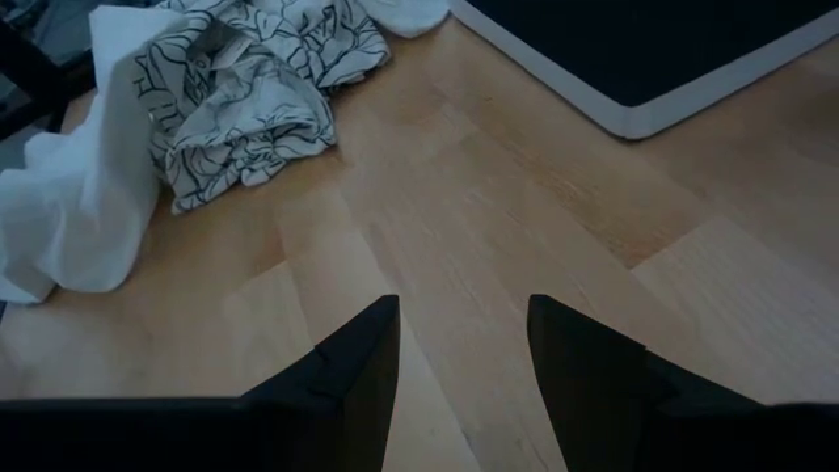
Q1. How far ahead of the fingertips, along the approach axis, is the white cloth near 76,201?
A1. ~0.145 meters

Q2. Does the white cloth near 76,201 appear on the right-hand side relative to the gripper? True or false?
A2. false

